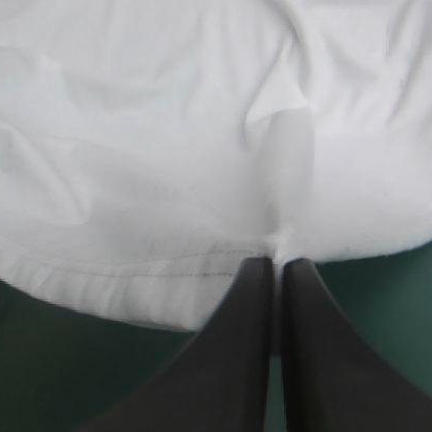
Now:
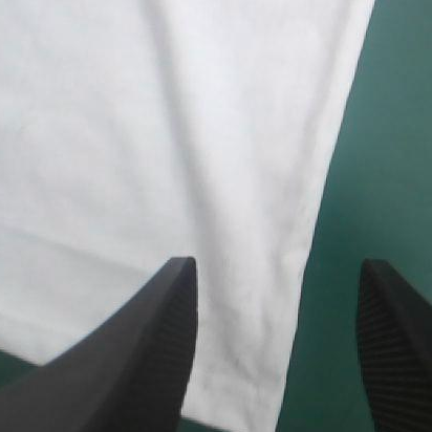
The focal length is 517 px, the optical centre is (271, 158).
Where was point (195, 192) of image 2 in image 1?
out of view
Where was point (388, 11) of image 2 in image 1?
out of view
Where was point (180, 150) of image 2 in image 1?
out of view
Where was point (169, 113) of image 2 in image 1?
out of view
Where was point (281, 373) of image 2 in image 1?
out of view
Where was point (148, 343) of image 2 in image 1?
on the gripper
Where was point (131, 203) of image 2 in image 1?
out of view
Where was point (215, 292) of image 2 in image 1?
out of view
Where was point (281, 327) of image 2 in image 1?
out of view
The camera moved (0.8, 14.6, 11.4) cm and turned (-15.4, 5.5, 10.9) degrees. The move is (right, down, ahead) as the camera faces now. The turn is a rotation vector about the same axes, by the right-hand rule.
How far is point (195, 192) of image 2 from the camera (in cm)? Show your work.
Match in image 1: out of view, so can't triangulate
Estimated depth ~ 23.4 cm
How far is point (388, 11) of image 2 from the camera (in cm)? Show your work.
Match in image 1: out of view, so can't triangulate
Estimated depth ~ 23.6 cm
